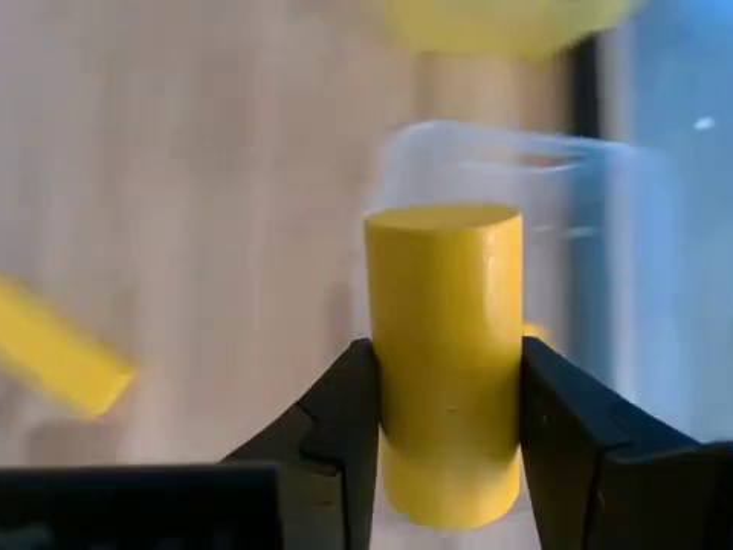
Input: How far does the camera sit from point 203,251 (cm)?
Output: 25.3 cm
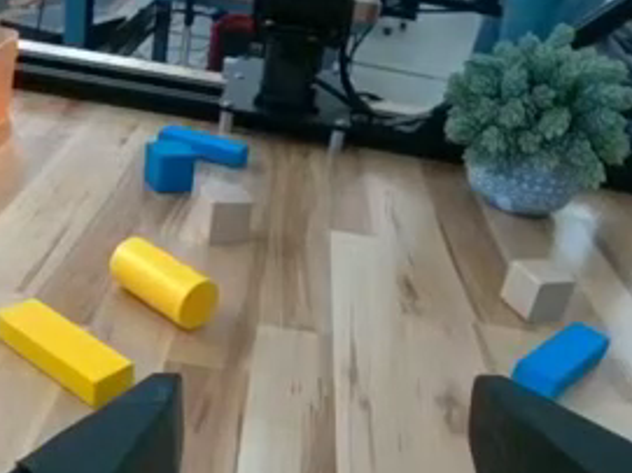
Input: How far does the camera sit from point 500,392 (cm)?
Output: 9.9 cm
